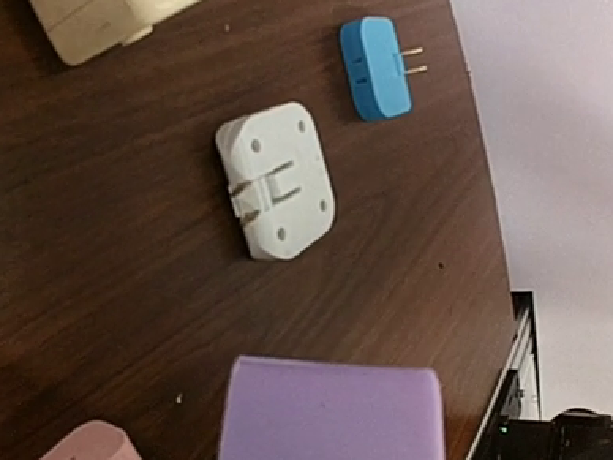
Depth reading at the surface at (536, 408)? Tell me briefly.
Depth: 0.721 m.
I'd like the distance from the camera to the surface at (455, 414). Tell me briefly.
0.435 m or so.
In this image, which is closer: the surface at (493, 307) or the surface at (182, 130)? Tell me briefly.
Going with the surface at (182, 130).
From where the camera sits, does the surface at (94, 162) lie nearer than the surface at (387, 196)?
yes
